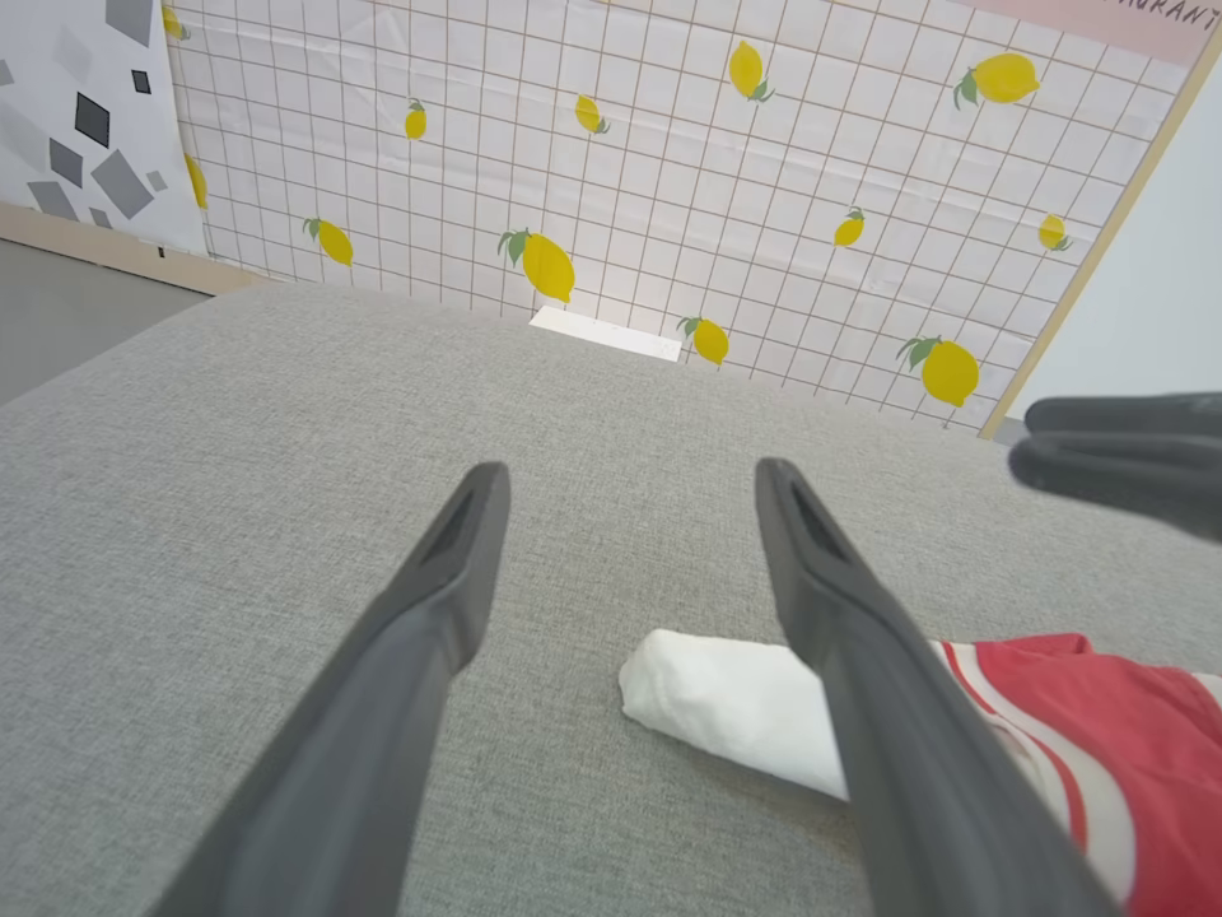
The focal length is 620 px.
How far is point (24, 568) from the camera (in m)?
0.21
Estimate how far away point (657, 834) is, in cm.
17.0
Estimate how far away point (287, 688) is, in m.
0.19
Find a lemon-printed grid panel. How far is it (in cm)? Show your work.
Pixel: (685, 153)
Edge pixels: (210, 196), (1106, 218)
Apparent size = sqrt((1106 - 210)**2 + (218 - 196)**2) = 896 px
Actual size ~ 125.6 cm
Depth = focal length * actual size / apparent size = 620 * 125.6 / 896 = 86.9 cm
